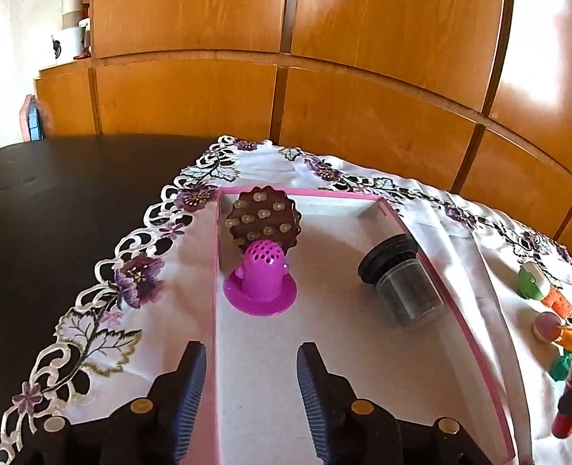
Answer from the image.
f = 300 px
The point at (413, 271) appears at a camera distance of 215 millimeters.
The vector from the point at (257, 204) to the point at (413, 271) has a length of 137 millimeters.
In this photo, of the point at (217, 273) and the point at (197, 368), the more distant one is the point at (217, 273).
Measured from the camera, the closer of the point at (64, 346) and the point at (257, 204) is the point at (64, 346).
The point at (197, 368) and the point at (64, 346) sit about 155 millimeters from each other.
The camera depth at the point at (410, 315) is 202 millimeters.
The range from the camera to the point at (294, 217) is 249 millimeters.
From the point at (217, 273) to the point at (410, 315) it is 156 millimeters.
